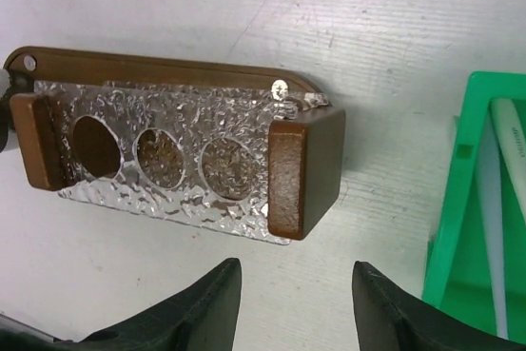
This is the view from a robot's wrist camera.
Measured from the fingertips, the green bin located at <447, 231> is 3.4 inches away.
